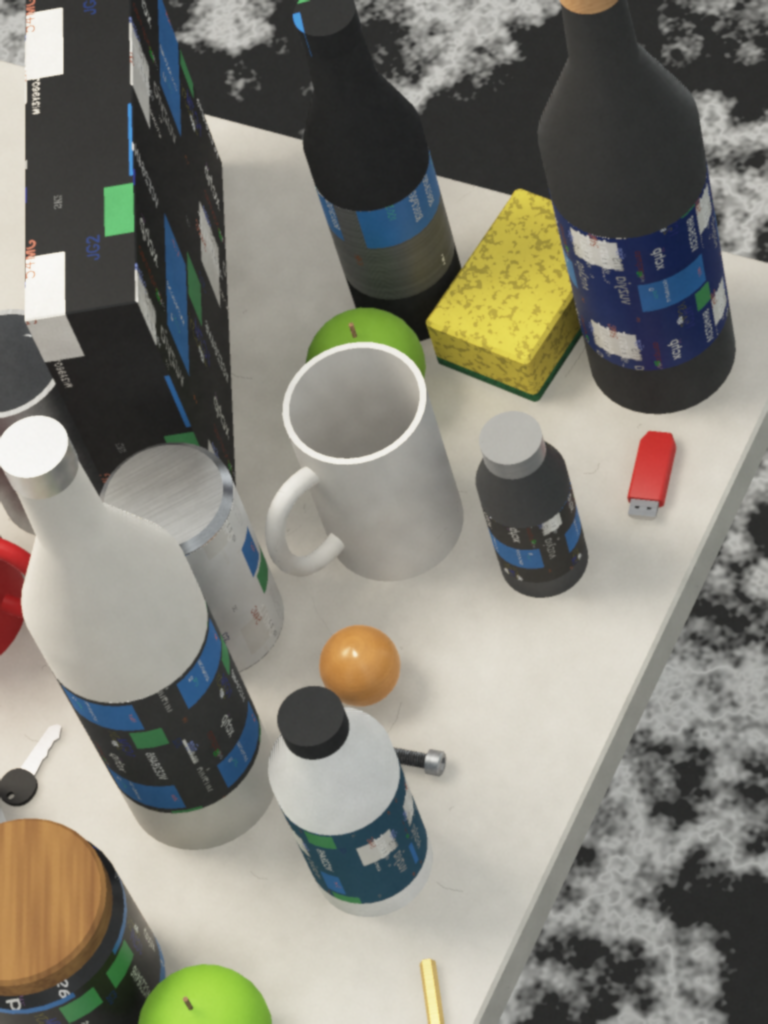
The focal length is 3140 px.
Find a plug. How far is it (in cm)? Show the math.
Position in the image: (651, 474)
Edges: (633, 471), (669, 479)
Span in pixels = sqrt((669 - 633)**2 + (479 - 471)**2) = 37 px
Actual span ~ 1.9 cm
Depth = focal length * actual span / span in pixels = 3140 * 1.9 / 37 = 161.2 cm
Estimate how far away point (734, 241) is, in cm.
245.7
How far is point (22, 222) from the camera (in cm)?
174.9
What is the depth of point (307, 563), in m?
1.55
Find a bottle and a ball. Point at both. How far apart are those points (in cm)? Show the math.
Bottle: at (529, 507), depth ~ 149.1 cm
Ball: at (360, 665), depth ~ 151.4 cm
Offset across the image ~ 11.1 cm
Depth offset = 151.4 - 149.1 = 2.3 cm
Distance = sqrt(offset across the image**2 + depth offset**2) = sqrt(11.1**2 + 2.3**2) = 11.3 cm
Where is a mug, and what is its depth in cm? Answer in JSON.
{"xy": [376, 494], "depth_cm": 151.2}
